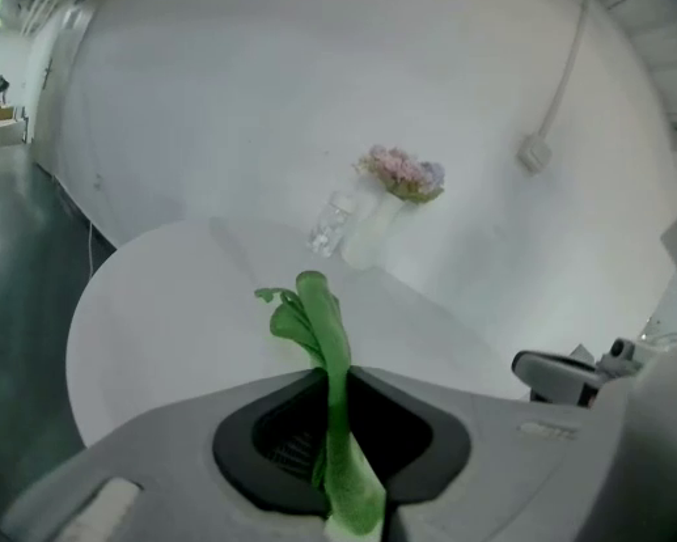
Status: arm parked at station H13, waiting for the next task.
Q1. Of the two, the spot at column 304, row 313 and the spot at column 435, row 261, which is closest to the camera?
A1. The spot at column 304, row 313

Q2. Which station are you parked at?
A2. I'm parked at station H13.

Q3. Is the spot at column 326, row 364 nearer to the point the photo was taken from than the spot at column 460, row 324?
A3. Yes

Q4. What's the depth of the spot at column 220, row 295 in this frame?
A4. About 22.2 cm

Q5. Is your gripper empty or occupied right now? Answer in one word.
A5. Occupied

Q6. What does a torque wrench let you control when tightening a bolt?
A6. How much torque is applied

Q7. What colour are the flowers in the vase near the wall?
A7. Pink and purple

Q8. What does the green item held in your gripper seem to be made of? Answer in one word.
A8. Plant

Q9. Camera distance of the spot at column 423, row 289?
A9. About 63.0 cm

